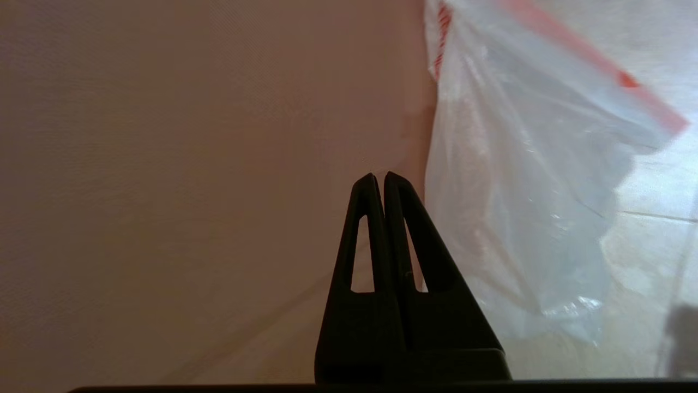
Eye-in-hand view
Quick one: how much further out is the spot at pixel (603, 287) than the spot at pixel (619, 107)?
13.0 cm.

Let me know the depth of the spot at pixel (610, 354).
51.7 cm.

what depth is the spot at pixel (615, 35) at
44.5 cm.

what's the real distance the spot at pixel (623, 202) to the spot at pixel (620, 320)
17.2 cm.

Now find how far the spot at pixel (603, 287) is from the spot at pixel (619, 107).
27.0 cm.

